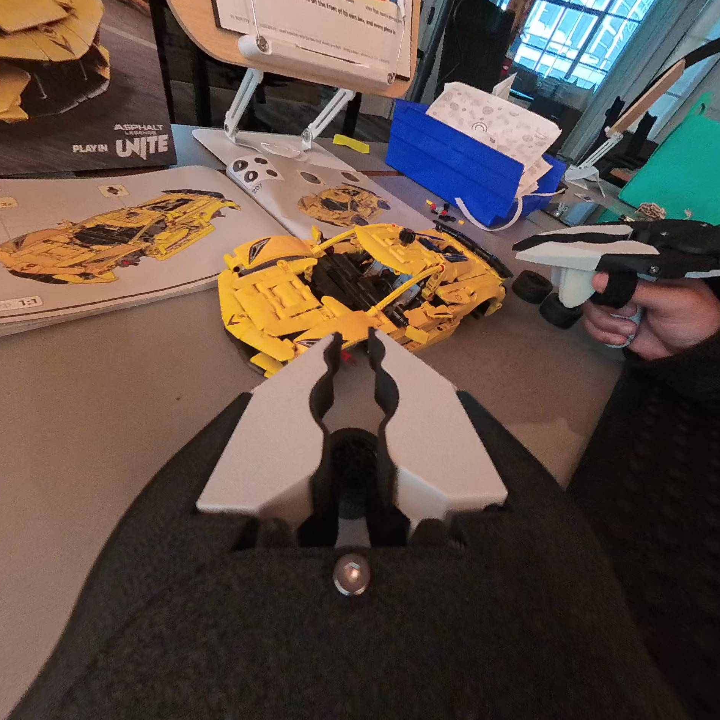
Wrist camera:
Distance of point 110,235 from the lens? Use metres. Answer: 0.257 metres
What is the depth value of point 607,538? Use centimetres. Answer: 17.8 centimetres
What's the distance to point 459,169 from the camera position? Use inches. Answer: 20.8 inches
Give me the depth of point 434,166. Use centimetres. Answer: 56.0 centimetres
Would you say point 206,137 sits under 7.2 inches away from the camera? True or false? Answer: false
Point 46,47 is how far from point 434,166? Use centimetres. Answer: 51.0 centimetres
